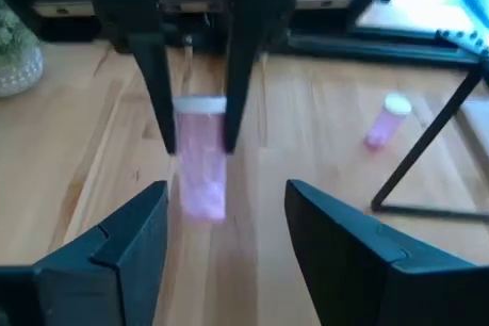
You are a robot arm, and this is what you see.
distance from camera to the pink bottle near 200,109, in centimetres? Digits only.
16.2

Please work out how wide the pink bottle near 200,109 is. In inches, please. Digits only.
0.9

